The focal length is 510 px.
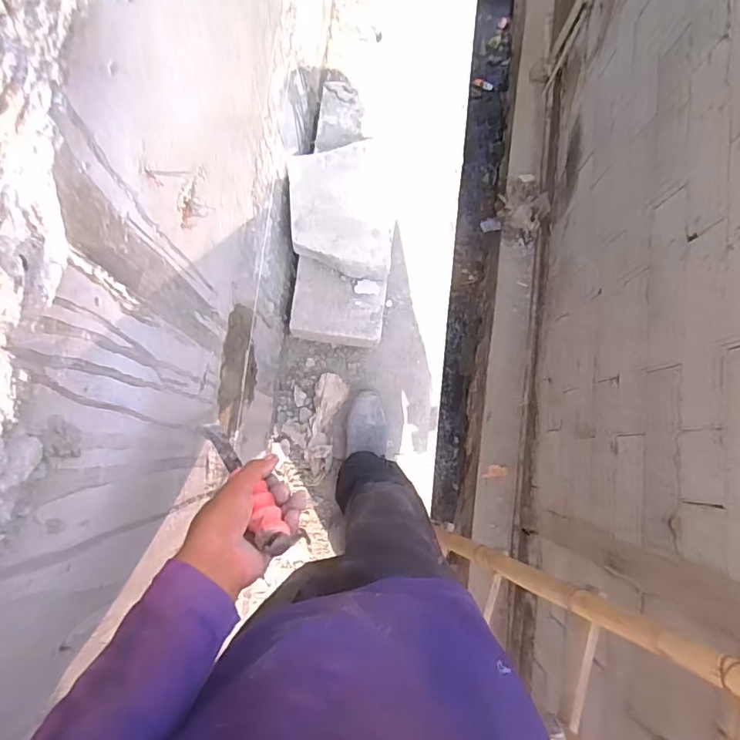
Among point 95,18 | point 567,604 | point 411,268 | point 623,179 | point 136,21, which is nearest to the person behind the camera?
point 95,18

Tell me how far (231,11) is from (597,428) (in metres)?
1.864

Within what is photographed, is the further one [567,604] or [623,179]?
[623,179]

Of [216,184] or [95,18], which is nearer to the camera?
[95,18]

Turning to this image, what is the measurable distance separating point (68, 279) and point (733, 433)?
1.463 m

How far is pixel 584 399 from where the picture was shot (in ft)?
7.071

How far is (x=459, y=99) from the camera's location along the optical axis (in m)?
1.418

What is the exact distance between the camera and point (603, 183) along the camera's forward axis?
2.207m

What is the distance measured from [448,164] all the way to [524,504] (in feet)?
6.464

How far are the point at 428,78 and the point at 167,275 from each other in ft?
3.838

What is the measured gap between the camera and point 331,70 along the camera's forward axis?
1304 mm

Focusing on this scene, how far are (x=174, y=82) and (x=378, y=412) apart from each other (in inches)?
31.28

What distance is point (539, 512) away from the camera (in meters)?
2.482

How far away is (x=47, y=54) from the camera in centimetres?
31.4

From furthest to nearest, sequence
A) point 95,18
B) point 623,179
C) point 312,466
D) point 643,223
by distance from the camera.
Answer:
point 623,179
point 643,223
point 312,466
point 95,18

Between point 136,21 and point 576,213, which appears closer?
point 136,21

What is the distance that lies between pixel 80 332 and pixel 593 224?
7.592 ft

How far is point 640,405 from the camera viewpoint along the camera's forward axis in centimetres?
172.4

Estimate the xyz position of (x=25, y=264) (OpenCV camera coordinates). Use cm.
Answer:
(-22.1, -6.7, 32.7)

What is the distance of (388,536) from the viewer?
647 mm

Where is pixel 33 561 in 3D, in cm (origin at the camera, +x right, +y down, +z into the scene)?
(-23.9, 13.6, 36.3)

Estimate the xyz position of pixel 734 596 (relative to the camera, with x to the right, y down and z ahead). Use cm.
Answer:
(84.4, 52.4, 118.4)

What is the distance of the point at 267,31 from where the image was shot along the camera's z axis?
0.814 m
